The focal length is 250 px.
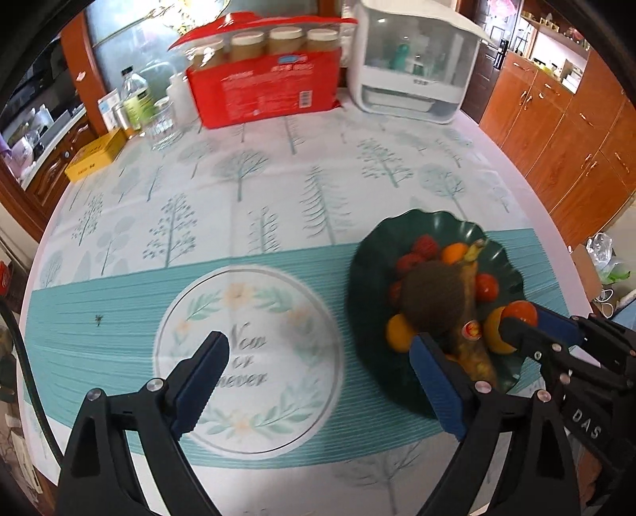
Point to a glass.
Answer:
(161, 127)

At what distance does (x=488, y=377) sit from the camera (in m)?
0.17

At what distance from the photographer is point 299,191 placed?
321 millimetres

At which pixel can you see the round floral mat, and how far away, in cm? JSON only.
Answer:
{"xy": [246, 357], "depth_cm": 22.0}

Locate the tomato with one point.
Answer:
[520, 311]

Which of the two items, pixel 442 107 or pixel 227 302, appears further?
pixel 442 107

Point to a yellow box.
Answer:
[95, 153]

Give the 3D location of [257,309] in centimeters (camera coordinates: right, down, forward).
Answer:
(-6.0, 4.1, 24.4)

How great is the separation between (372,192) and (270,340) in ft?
0.77

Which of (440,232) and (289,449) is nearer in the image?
(289,449)

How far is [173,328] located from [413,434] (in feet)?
0.90

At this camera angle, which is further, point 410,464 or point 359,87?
point 359,87

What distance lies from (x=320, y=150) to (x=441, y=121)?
328 mm

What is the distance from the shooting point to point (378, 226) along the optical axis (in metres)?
0.26

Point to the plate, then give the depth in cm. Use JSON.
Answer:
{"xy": [381, 246], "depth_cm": 25.8}

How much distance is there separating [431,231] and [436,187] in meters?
0.11

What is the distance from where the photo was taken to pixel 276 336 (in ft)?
0.76

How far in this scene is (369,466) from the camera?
6.73 inches

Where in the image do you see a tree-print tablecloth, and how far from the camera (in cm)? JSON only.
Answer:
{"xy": [246, 186], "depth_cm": 32.4}

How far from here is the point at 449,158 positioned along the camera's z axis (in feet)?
1.24

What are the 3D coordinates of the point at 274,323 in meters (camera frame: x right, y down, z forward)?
(-0.042, 0.054, 0.237)

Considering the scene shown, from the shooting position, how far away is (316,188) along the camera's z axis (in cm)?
32.4

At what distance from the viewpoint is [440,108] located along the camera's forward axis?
0.42m
